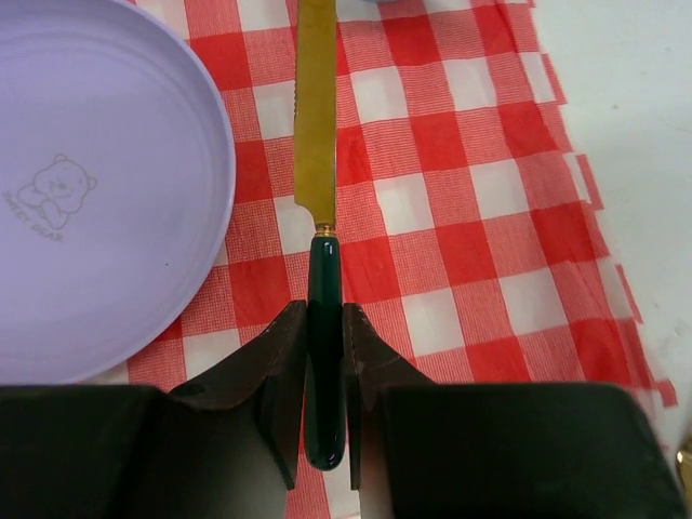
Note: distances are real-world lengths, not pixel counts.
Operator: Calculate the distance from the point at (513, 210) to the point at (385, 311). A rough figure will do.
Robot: Around 0.09 m, point to point.
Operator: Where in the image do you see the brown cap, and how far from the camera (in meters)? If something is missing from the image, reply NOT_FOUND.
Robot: NOT_FOUND
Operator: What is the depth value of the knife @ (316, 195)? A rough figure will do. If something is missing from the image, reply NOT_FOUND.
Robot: Roughly 0.15 m from the viewpoint.
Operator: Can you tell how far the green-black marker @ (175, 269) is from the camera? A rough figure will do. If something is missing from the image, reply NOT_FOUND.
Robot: NOT_FOUND
